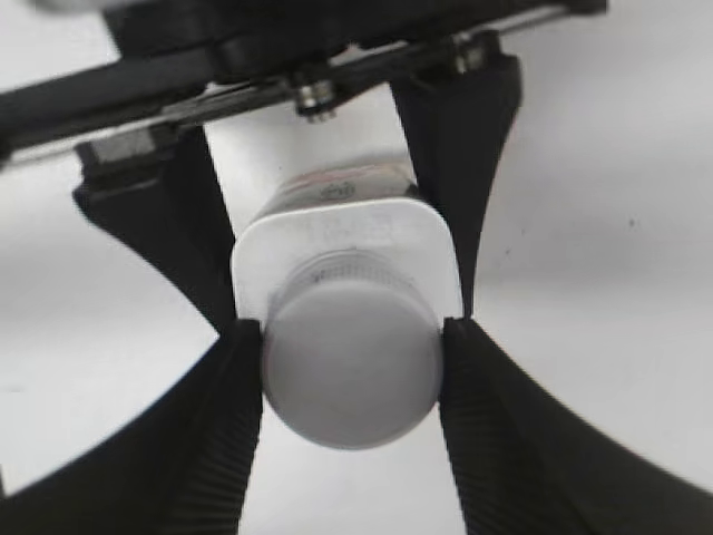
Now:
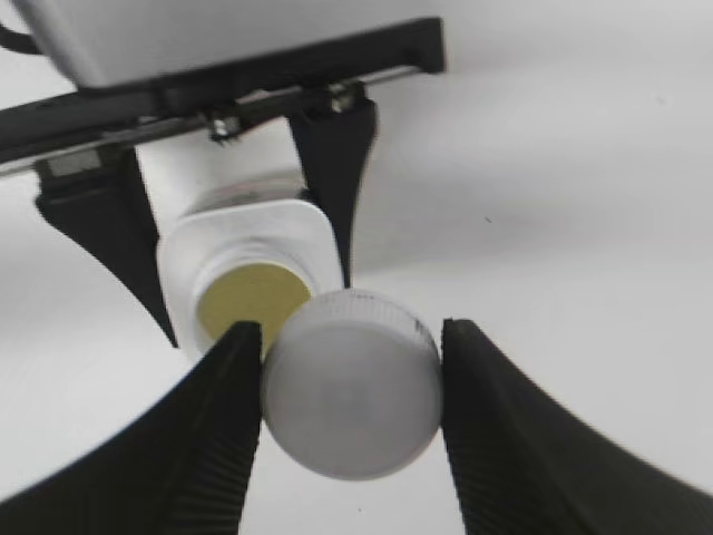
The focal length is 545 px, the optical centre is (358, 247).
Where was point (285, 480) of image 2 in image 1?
[368, 513]
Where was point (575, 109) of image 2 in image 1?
out of view
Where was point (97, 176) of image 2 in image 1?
[147, 164]
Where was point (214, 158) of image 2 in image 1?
[297, 140]
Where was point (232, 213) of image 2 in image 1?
[323, 214]
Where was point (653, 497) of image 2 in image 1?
on the gripper
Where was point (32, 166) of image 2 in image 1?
[74, 149]
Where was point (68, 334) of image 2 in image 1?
[134, 337]
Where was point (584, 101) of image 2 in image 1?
out of view
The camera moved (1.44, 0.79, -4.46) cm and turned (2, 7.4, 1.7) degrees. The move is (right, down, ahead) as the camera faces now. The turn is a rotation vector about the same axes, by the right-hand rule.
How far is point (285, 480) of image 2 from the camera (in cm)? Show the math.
Match in image 1: (368, 513)
Lens distortion: small
Corrected for the turn = (368, 513) rotated by (-2, -7.4, -1.7) degrees = (305, 539)
Parallax in y = 539 - 480 = 59 px
Pixels from centre = 539 - 247 = 292 px
Depth = (focal length * move down - pixels from centre * move ahead) / parallax = (545 * 0.79 - 292 * (-4.46)) / 59 = (430.55 - (-1302.32)) / 59 = 1732.87 / 59 = 29.4 cm
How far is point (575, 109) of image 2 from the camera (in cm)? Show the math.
Match in image 1: out of view, so can't triangulate
Depth ≈ 27.6 cm
